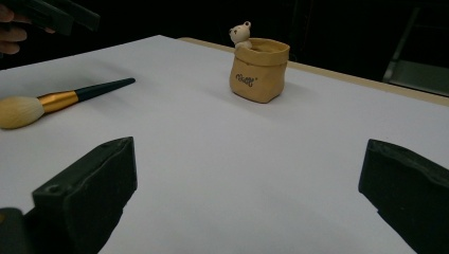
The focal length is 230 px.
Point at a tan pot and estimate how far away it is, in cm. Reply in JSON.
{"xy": [259, 66], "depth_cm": 31.5}
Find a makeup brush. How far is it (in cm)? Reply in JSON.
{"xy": [22, 109], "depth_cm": 28.9}
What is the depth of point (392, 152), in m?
0.075
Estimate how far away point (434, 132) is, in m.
0.279
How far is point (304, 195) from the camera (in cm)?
20.6
